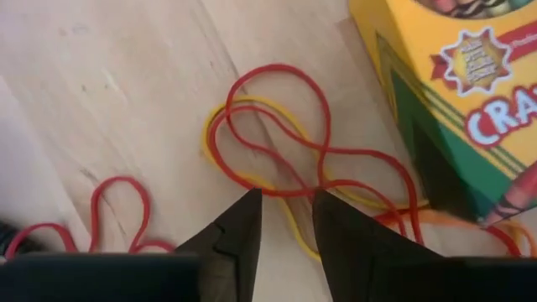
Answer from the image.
The horizontal offset in the image from the tool tip to the crayon box at (451,49) is 5 centimeters right.
To be aimed dead at the crayon box at (451,49), I should move in my camera view up.
